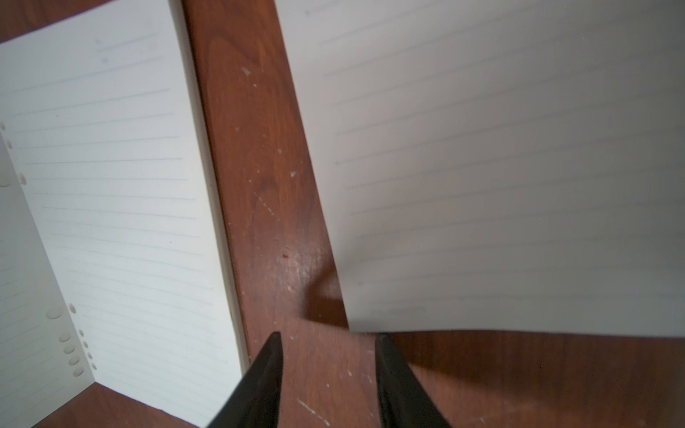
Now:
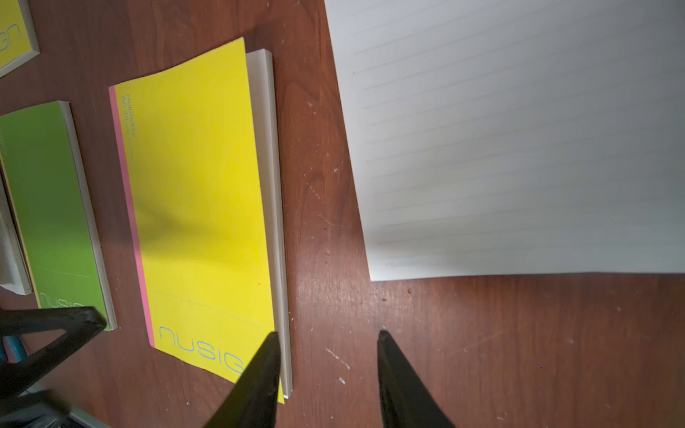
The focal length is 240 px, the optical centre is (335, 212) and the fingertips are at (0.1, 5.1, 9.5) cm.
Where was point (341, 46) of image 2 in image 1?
out of view
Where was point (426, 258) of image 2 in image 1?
[426, 304]
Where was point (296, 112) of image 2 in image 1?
[228, 85]
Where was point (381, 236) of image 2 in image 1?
[361, 273]
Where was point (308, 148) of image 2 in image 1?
[251, 142]
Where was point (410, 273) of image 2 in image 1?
[406, 324]
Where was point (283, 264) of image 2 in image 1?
[234, 301]
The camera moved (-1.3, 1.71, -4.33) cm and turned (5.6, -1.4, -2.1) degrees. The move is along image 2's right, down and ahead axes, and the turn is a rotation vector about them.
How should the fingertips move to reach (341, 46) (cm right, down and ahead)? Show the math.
Same point in image 1: out of view, so can't triangulate
Estimated depth ≈ 11.8 cm
Right of the camera ≈ 0.3 cm
Down from the camera ≈ -7.6 cm
From the fingertips = (right, down, depth) − fingertips = (0.3, -7.6, 11.8) − (0.1, 5.1, 9.5) = (0.2, -12.7, 2.3) cm
If I closed now, would that point be between the fingertips? no
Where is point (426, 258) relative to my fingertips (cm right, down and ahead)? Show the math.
Same point in image 1: (426, 304)
Lens distortion: small
Corrected for the turn = (426, 304) rotated by (-5.6, 1.4, 2.1) degrees = (433, 337)
Disparity in y = 337 − 258 = 79 px
Pixels from centre = 337 − 212 = 125 px
Depth = (focal length × move down − pixels from centre × move ahead) ÷ disparity = (240 × 1.71 − 125 × (-4.33)) ÷ 79 = (410.4 − (-541.25)) ÷ 79 = 951.65 ÷ 79 = 12.0 cm
Right of the camera ≈ 4.6 cm
Down from the camera ≈ 2.1 cm
From the fingertips = (right, down, depth) − fingertips = (4.6, 2.1, 12.0) − (0.1, 5.1, 9.5) = (4.5, -3.0, 2.5) cm
If I closed now, would that point be between the fingertips? no
